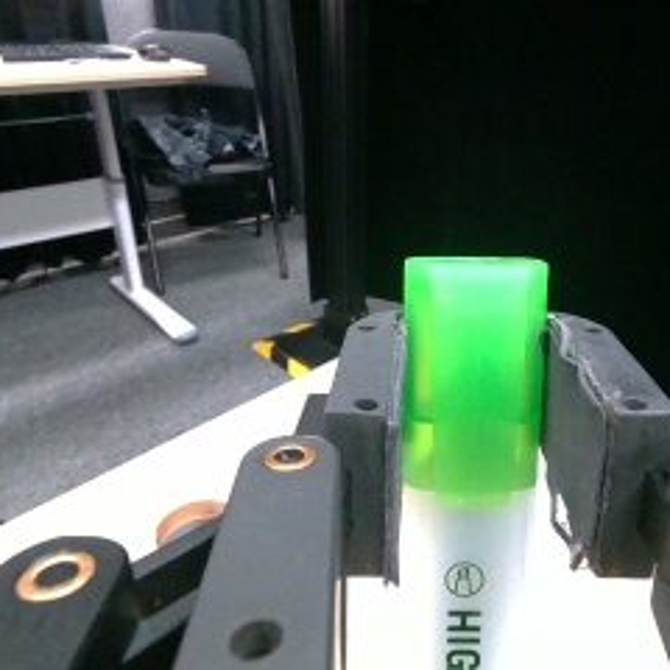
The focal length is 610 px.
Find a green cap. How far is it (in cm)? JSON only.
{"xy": [475, 300], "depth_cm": 9.8}
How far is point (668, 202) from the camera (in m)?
1.030
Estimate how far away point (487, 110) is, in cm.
119.9
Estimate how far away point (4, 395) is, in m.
1.534
